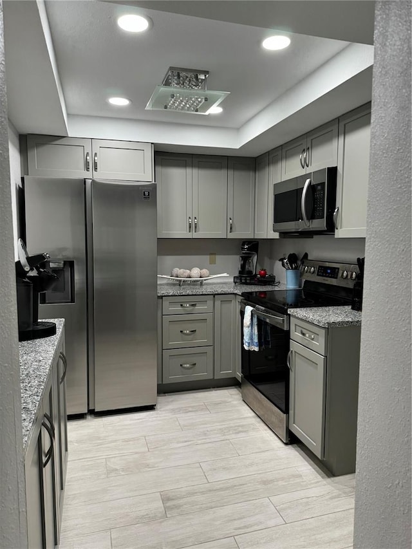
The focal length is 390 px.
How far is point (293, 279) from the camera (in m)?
3.588
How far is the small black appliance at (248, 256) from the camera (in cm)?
408.6
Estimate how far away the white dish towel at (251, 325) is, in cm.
308.2
